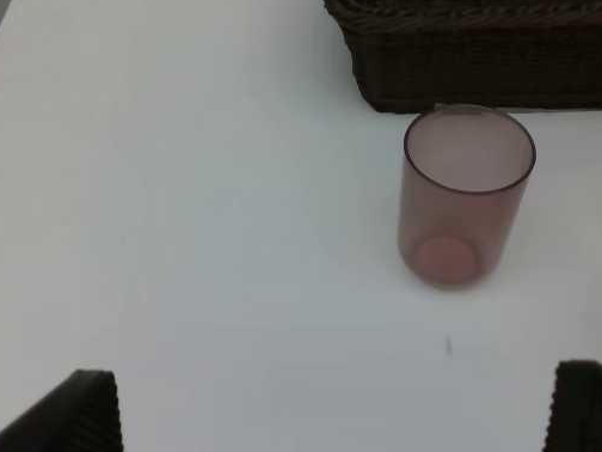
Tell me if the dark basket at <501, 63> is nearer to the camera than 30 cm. no
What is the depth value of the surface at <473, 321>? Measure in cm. It's roughly 42.3 cm from the lens.
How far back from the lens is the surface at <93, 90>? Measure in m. Depth: 0.554 m.
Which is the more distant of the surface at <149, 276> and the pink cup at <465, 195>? The surface at <149, 276> is farther.
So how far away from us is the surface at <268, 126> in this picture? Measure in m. Close to 0.528 m.
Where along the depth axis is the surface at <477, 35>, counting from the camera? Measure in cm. It's 46.1 cm away.
